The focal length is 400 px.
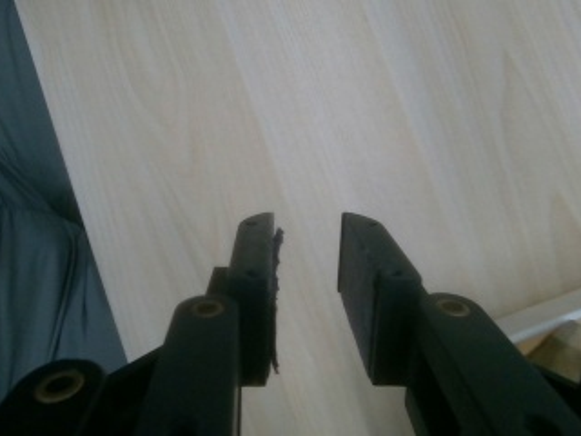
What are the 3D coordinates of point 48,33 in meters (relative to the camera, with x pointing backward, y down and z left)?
(-0.213, -0.103, 0.136)

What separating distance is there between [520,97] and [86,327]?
315 millimetres

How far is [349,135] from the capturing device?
22.0cm

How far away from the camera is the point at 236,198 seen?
0.705ft

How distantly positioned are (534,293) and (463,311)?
18.4 cm

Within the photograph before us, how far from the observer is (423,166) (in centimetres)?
22.1

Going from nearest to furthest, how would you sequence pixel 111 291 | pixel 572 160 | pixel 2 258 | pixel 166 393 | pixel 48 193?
pixel 166 393 < pixel 111 291 < pixel 572 160 < pixel 2 258 < pixel 48 193

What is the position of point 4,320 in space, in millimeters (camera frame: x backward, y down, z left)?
(-262, 71, 199)

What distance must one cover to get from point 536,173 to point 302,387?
17.6 centimetres

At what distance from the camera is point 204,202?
0.702ft

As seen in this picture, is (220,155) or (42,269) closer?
(220,155)

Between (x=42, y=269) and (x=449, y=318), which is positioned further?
(x=42, y=269)

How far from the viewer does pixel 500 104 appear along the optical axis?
22.6cm

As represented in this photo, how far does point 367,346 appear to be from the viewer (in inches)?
3.18

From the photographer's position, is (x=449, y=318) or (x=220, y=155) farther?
(x=220, y=155)

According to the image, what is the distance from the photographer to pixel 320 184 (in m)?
0.22

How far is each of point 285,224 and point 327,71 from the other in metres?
0.09

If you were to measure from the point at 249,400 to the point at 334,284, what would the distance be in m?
0.08

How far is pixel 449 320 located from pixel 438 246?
16.0 centimetres

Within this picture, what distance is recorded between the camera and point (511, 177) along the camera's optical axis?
225 mm

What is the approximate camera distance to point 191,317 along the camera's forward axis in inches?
2.64

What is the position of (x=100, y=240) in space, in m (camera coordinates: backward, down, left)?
(-0.209, 0.012, 0.103)

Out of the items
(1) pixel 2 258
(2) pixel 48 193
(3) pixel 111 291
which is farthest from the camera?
(2) pixel 48 193
